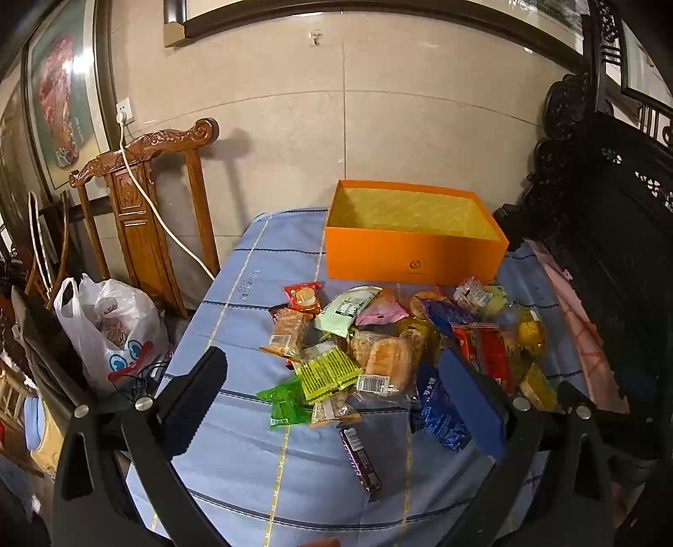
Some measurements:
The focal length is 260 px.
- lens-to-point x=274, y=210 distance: 0.680 m
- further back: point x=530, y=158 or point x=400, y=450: point x=530, y=158
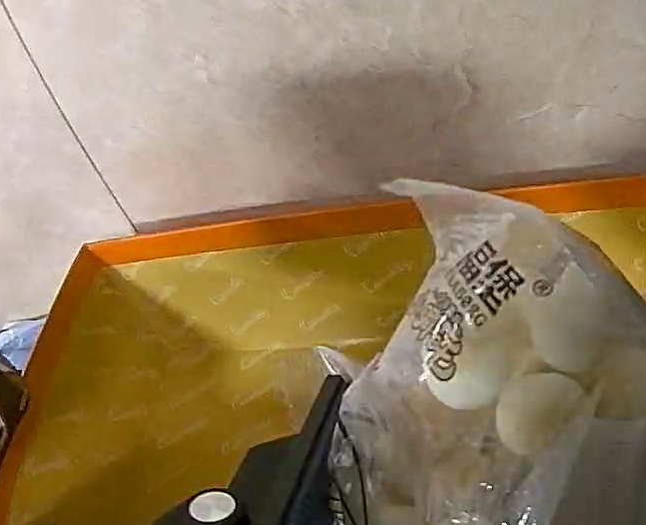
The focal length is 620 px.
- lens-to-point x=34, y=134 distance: 0.359 m
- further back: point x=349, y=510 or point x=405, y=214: point x=405, y=214
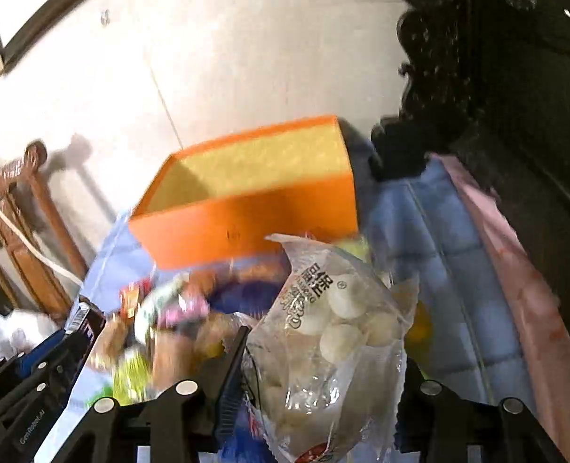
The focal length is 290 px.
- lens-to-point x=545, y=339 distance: 0.210 m
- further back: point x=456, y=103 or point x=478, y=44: point x=456, y=103
